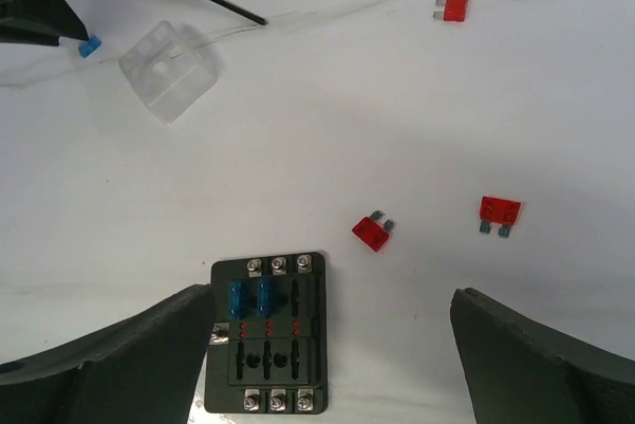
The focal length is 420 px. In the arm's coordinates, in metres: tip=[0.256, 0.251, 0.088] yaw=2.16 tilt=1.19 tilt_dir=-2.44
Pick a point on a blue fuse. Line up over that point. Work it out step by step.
Blue fuse: pixel (238, 288)
Where the gripper would land: (370, 321)
Offset right in the picture ≈ -0.063 m
Offset up in the picture ≈ 0.017 m
Picture right, in the arm's axes = (cos(yaw), sin(yaw)) = (cos(2.16), sin(2.16)) = (-0.556, 0.831)
Picture up, in the arm's axes = (-sin(yaw), cos(yaw)) = (-0.831, -0.556)
Move = offset right × picture right + offset up × picture up = -0.063 × (-0.556, 0.831) + 0.017 × (-0.831, -0.556) = (0.021, -0.062) m
Goal = tip + move = (0.256, 0.251) + (0.021, -0.062) = (0.277, 0.189) m
Distance to move = √(0.021² + (-0.062)²) = 0.065 m
Lined up before moving (within 0.02 m)? 0.065 ≥ 0.02, so no
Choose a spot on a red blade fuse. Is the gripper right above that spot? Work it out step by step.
Red blade fuse: pixel (497, 210)
Where the gripper would land: (370, 321)
Offset right in the picture ≈ 0.069 m
Offset up in the picture ≈ 0.054 m
Picture right, in the arm's axes = (cos(yaw), sin(yaw)) = (cos(2.16), sin(2.16)) = (-0.556, 0.831)
Picture up, in the arm's axes = (-sin(yaw), cos(yaw)) = (-0.831, -0.556)
Move = offset right × picture right + offset up × picture up = 0.069 × (-0.556, 0.831) + 0.054 × (-0.831, -0.556) = (-0.083, 0.027) m
Goal = tip + move = (0.256, 0.251) + (-0.083, 0.027) = (0.173, 0.278) m
Distance to move = √((-0.083)² + 0.027²) = 0.087 m
Lined up (within 0.02 m)? 0.087 ≥ 0.02, so no
